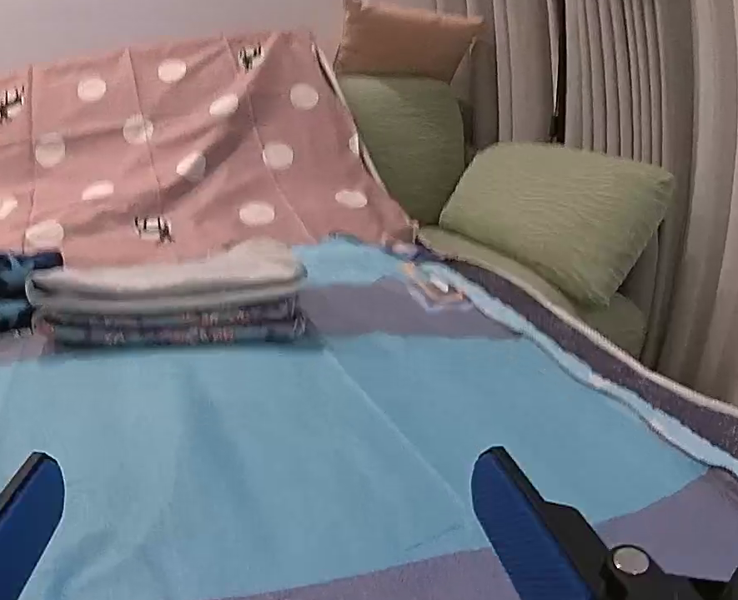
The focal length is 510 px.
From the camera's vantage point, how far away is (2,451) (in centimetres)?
20.6

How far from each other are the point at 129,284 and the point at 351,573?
287 millimetres

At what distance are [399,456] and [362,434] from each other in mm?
27

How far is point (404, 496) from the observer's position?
0.23m

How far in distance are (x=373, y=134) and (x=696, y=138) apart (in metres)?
0.76

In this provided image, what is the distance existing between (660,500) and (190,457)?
0.916 feet

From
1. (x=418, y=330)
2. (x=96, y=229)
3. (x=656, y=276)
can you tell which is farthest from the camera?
(x=656, y=276)

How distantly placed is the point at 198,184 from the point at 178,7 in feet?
1.95

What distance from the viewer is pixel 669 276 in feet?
3.17

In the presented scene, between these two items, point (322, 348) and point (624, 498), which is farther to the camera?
point (322, 348)

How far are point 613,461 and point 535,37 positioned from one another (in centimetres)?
121.6

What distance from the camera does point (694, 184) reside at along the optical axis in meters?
0.89

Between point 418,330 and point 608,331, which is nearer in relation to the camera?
point 418,330

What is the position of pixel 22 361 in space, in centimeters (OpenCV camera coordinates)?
(-24.5, 4.4, 30.6)

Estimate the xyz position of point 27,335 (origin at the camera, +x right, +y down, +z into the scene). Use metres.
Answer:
(-0.275, 0.028, 0.351)

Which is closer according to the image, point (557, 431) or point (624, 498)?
point (624, 498)

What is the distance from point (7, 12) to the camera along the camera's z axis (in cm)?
93.6

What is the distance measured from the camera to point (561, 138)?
1.19m

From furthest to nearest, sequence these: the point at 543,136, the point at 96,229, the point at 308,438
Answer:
the point at 543,136
the point at 96,229
the point at 308,438

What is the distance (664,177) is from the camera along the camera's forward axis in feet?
2.55

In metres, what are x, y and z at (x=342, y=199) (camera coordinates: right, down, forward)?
(-0.051, -0.204, 1.036)

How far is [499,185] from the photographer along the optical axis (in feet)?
3.56

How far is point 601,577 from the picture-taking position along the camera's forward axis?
6.6cm
